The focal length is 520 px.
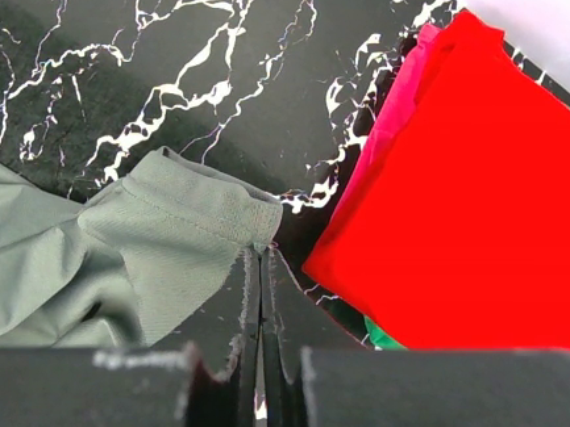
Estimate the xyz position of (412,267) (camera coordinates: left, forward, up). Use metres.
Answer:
(-0.082, 0.336, -0.034)

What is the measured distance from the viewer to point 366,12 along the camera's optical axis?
0.41m

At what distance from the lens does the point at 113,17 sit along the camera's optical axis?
345 mm

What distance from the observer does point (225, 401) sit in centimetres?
4.6

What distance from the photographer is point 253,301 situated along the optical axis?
10.3cm

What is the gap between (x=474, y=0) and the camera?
1.387 ft

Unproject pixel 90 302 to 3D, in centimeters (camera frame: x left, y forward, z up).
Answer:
(11.0, 28.8, -5.0)

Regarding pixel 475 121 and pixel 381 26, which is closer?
pixel 475 121

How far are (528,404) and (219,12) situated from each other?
37.6 cm

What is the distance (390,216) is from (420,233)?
0.073ft

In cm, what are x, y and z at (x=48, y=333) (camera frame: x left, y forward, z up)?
(13.7, 29.5, -6.9)

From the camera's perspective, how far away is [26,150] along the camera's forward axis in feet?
1.07

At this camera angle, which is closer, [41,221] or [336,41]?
[41,221]

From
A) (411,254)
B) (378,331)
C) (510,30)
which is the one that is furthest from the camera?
(510,30)

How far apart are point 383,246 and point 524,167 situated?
110mm

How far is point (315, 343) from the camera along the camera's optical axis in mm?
83

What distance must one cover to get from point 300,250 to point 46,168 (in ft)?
0.61

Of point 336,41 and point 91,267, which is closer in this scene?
point 91,267

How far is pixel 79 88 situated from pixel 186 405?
1.128 feet

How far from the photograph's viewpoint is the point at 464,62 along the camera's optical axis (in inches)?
13.83

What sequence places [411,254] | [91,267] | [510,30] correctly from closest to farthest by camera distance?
[91,267] < [411,254] < [510,30]

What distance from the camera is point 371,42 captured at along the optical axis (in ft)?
1.33

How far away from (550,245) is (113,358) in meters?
0.36
